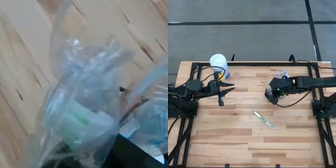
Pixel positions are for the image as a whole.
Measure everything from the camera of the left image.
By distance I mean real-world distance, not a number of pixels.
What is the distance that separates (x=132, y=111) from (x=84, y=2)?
22.8 centimetres

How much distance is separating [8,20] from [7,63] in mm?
59

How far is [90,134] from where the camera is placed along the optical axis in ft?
0.268

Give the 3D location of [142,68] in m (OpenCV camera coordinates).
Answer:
(0.071, -0.019, 0.291)

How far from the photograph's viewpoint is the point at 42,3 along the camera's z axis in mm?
307

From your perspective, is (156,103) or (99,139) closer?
(99,139)

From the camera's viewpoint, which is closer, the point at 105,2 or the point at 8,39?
the point at 8,39

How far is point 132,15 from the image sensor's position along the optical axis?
31.1cm

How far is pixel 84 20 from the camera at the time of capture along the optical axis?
304 mm

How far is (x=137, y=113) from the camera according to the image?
0.121 metres

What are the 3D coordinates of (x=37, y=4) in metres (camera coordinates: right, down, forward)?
(-0.062, -0.104, 0.306)

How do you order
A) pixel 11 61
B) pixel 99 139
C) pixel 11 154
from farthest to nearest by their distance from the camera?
pixel 11 61
pixel 11 154
pixel 99 139

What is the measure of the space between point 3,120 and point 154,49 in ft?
0.668

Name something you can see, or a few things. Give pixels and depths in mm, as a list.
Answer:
- wrapped toothbrush (81,120): 83 mm

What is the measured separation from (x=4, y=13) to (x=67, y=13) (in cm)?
8.2

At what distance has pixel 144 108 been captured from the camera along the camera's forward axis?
122 millimetres

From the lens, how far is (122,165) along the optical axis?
0.069m

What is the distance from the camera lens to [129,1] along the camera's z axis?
317 mm
